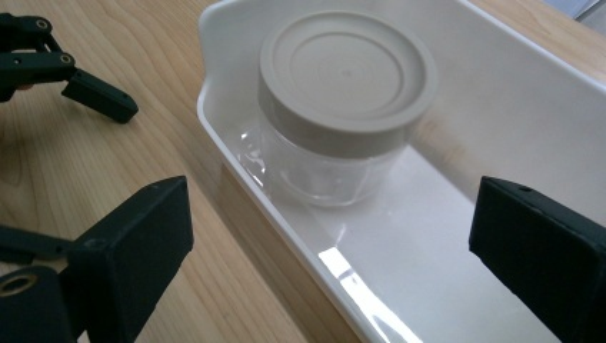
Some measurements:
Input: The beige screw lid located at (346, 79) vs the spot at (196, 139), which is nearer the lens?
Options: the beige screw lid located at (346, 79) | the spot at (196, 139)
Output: the beige screw lid located at (346, 79)
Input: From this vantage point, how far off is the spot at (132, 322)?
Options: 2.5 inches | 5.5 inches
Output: 2.5 inches
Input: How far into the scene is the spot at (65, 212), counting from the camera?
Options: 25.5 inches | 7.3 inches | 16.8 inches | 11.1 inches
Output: 7.3 inches
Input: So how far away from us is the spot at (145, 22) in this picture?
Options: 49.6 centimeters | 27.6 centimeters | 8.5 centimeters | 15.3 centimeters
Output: 27.6 centimeters
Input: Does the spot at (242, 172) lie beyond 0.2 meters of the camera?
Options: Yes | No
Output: No
